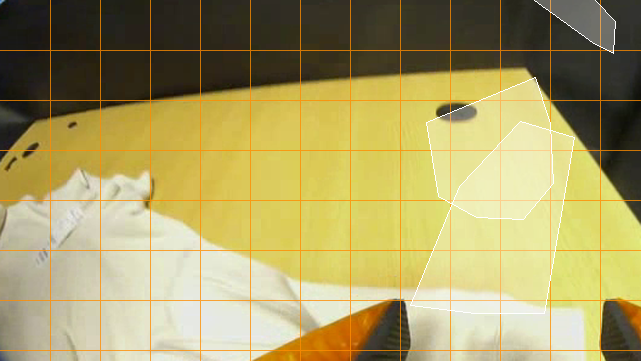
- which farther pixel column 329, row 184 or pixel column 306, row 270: pixel column 329, row 184
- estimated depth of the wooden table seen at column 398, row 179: 377 millimetres
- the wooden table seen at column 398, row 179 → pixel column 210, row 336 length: 242 millimetres
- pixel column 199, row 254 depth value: 322 millimetres
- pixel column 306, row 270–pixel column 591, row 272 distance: 220 millimetres
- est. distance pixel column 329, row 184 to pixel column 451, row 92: 252 millimetres
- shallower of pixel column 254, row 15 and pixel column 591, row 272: pixel column 591, row 272
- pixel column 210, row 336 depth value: 246 millimetres
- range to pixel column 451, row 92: 511 millimetres
